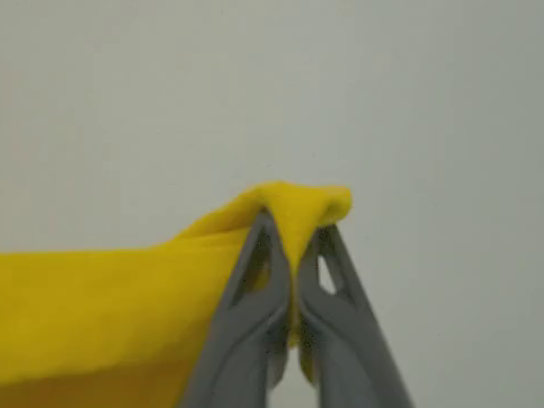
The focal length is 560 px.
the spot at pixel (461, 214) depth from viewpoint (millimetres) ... 332
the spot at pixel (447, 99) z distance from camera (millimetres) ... 322
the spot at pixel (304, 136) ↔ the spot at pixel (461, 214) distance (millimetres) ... 105
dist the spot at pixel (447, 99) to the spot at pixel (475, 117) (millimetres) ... 20
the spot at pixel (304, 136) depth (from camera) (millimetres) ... 323
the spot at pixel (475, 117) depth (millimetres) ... 323
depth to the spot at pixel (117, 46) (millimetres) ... 323
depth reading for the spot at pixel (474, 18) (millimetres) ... 318
